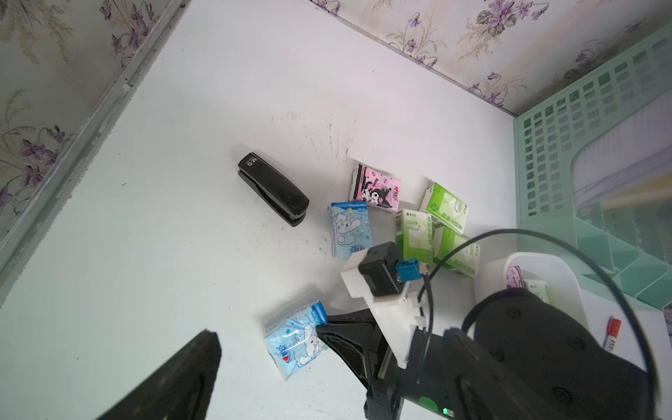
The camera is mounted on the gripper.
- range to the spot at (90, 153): 290 mm
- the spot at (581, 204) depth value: 383 mm
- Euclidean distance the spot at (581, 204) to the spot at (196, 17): 679 mm
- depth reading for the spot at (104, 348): 238 mm
